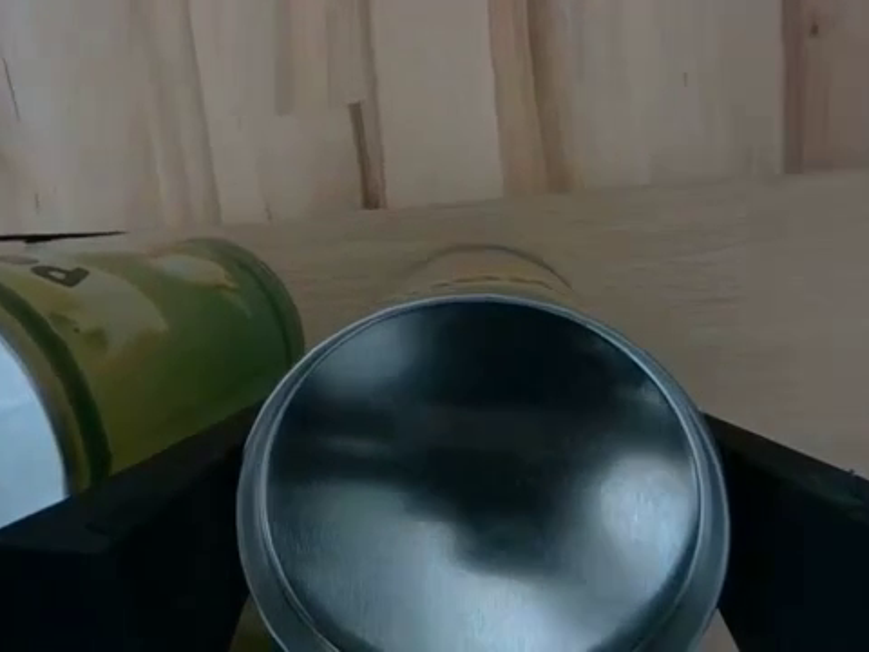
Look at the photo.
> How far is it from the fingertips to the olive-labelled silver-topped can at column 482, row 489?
3.0 centimetres
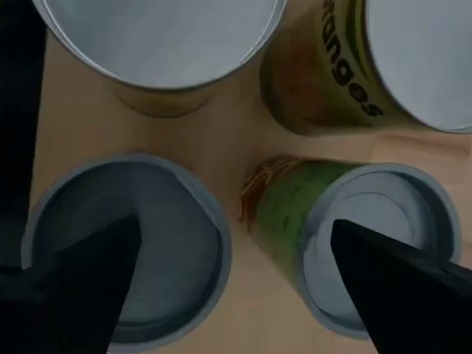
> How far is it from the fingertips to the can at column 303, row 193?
3.0 centimetres
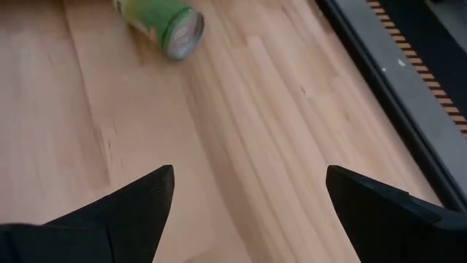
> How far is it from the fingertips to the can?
23.5 centimetres
